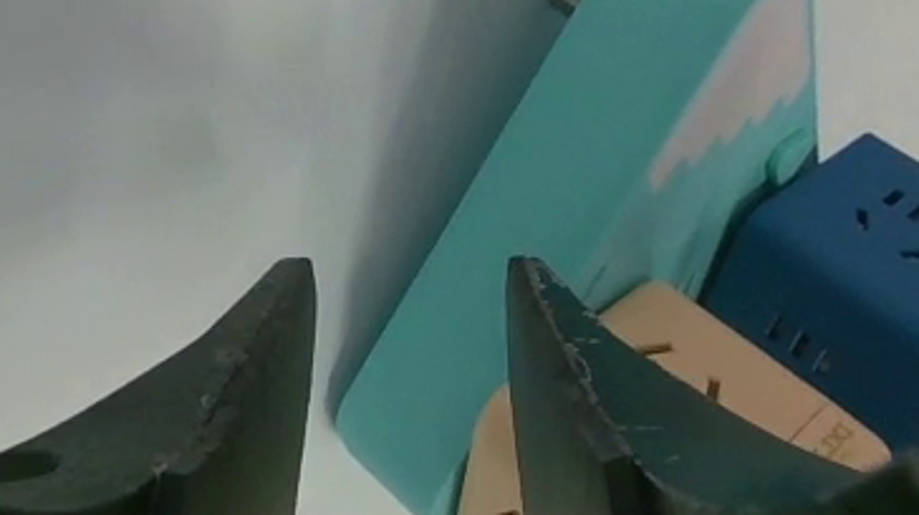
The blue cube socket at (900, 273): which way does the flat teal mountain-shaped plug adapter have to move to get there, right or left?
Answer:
Right.
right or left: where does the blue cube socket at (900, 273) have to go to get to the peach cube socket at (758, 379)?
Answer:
Left.
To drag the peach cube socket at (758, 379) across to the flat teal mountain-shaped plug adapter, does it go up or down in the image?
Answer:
Up.
